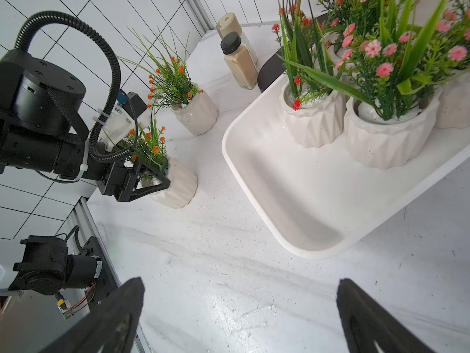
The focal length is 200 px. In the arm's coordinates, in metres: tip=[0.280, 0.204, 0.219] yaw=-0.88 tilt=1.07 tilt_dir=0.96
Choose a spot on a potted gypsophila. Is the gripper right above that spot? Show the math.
Potted gypsophila: pixel (175, 93)
Spot straight below the gripper: (309, 299)
Offset right in the image ~ -0.189 m
Offset up in the image ~ 0.338 m
Image right, in the arm's axes = (cos(yaw), sin(yaw)) = (cos(-0.88), sin(-0.88)) = (0.637, -0.771)
Image up, in the arm's axes = (-sin(yaw), cos(yaw)) = (0.771, 0.637)
Move = offset right * image right + offset up * image up = -0.189 * (0.637, -0.771) + 0.338 * (0.771, 0.637) = (0.140, 0.361) m
Goal = tip + move = (0.280, 0.204) + (0.140, 0.361) = (0.420, 0.565) m
Length of the move = sqrt(0.140**2 + 0.361**2) = 0.387 m
Lined up (within 0.02 m)? 0.387 >= 0.02, so no
